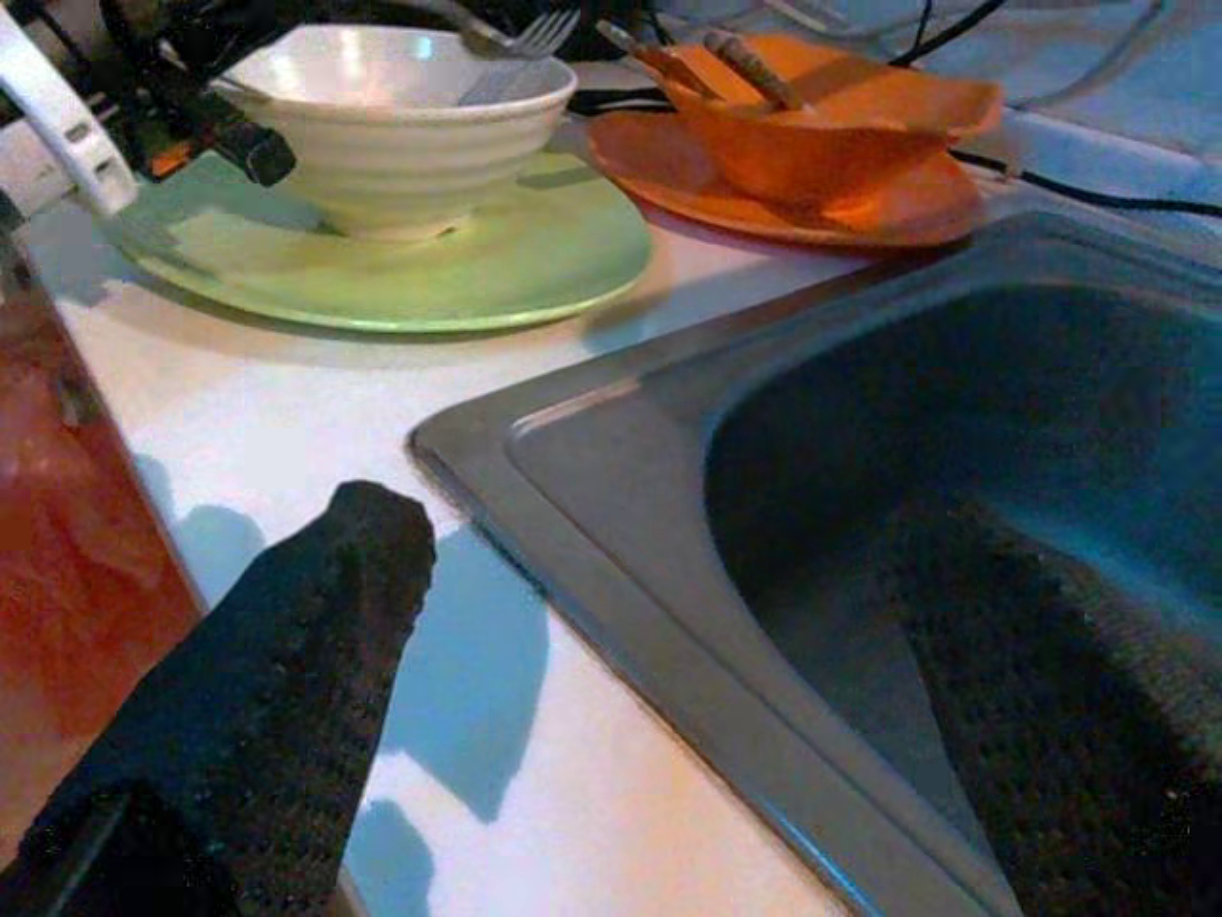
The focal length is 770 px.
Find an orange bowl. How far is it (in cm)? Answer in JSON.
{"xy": [888, 142], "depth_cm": 34.5}
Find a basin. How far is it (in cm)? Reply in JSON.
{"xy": [707, 488], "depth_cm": 23.8}
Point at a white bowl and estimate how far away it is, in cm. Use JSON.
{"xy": [396, 163], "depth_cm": 27.0}
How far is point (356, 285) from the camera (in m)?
0.284
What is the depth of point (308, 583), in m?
0.073
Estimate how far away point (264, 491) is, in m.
0.207
